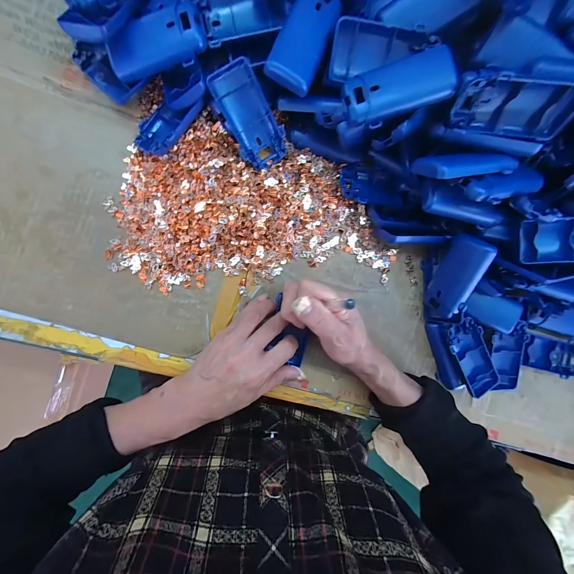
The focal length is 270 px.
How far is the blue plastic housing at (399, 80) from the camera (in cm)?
23.5
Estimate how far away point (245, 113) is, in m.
0.276
